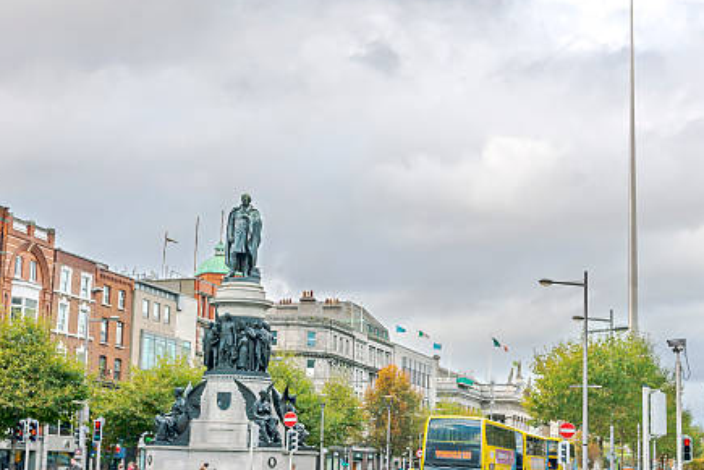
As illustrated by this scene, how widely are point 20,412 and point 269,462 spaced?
1573cm

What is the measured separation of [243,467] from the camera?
44275 mm

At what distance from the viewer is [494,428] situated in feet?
140

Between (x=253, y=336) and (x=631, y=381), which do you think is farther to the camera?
(x=631, y=381)

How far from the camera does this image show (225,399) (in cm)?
4509

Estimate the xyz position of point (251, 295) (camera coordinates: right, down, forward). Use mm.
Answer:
(-4163, 2524, 46880)

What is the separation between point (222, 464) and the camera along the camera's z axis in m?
44.6

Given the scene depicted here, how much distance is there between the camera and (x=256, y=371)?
45.9 m

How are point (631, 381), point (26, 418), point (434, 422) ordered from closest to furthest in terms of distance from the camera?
point (434, 422), point (26, 418), point (631, 381)

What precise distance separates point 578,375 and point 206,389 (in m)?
30.7

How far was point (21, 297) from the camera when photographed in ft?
234

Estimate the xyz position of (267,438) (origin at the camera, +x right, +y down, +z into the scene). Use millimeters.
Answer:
(-3345, 8097, 44918)

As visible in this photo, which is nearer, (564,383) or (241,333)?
(241,333)

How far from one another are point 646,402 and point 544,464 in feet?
118

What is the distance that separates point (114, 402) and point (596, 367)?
29879 mm

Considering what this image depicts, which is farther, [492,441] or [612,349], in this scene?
[612,349]

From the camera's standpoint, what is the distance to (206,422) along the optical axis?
148 ft

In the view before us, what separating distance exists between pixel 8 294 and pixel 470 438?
38.4 meters

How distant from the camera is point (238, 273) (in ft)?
158

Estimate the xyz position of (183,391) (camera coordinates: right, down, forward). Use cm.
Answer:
(-689, 641, 4639)

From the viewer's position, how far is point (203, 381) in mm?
45977

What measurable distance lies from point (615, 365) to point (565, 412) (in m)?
4.26

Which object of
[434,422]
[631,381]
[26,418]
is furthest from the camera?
[631,381]
